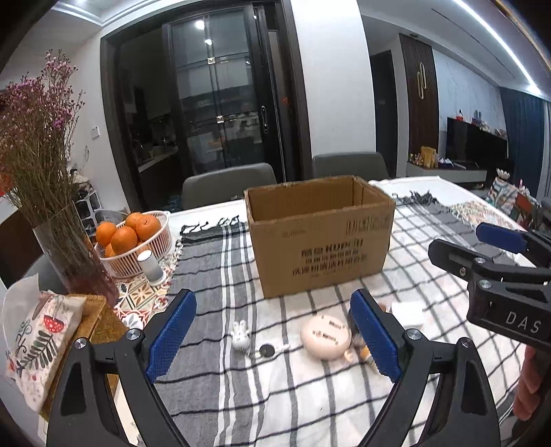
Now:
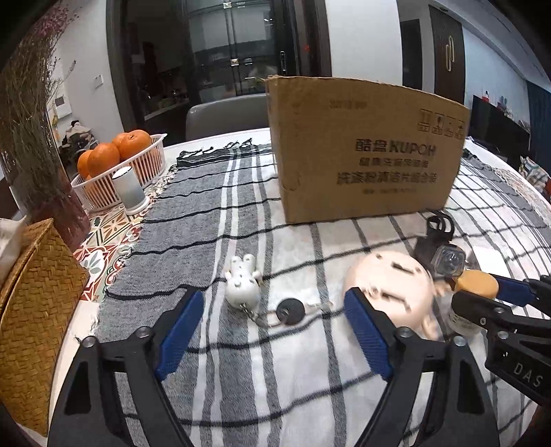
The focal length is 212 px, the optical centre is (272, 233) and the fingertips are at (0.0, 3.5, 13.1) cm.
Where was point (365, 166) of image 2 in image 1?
[310, 263]
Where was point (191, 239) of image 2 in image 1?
[205, 309]
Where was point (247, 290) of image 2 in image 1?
[243, 341]
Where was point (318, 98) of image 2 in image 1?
[275, 233]
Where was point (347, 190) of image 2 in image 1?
[300, 277]
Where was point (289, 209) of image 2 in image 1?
[264, 291]
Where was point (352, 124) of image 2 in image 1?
[298, 243]
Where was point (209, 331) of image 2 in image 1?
[224, 363]
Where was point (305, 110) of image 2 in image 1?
[269, 240]
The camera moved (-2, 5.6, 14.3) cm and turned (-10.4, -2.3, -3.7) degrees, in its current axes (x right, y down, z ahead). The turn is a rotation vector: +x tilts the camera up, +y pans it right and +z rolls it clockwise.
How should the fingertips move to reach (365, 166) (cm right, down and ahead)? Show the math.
In image 1: (310, 263)
Lens distortion: too large to triangulate
Depth ≈ 18.3 cm
Right of the camera ≈ 8.9 cm
Down from the camera ≈ -6.5 cm
Offset = (right, down, depth) - fingertips = (8.9, -6.5, 18.3) - (0.0, 3.5, 13.1) = (8.9, -10.0, 5.2) cm
Between the fingers? no
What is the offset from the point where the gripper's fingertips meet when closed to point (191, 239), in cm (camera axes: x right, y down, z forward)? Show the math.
In image 1: (205, 309)
Lens distortion: too large to triangulate
Depth ≈ 23.0 cm
Right of the camera ≈ -9.2 cm
Down from the camera ≈ 0.6 cm
Offset = (right, down, depth) - fingertips = (-9.2, 0.6, 23.0) - (0.0, 3.5, 13.1) = (-9.2, -2.9, 9.9) cm
Between the fingers? no
